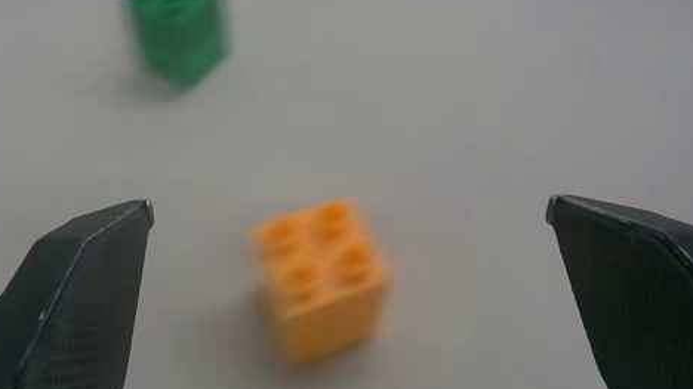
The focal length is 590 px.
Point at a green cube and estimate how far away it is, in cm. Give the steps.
Position in the image: (176, 9)
Edges: (138, 38), (223, 12)
Size in the image = √((223 - 138)² + (38 - 12)²) = 89 px
Actual size ≈ 3.6 cm
Distance = focal length · actual size / size in the image = 590 · 3.6 / 89 = 23.9 cm
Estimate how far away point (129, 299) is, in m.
0.088
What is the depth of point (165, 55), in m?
0.238
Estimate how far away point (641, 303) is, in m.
0.075
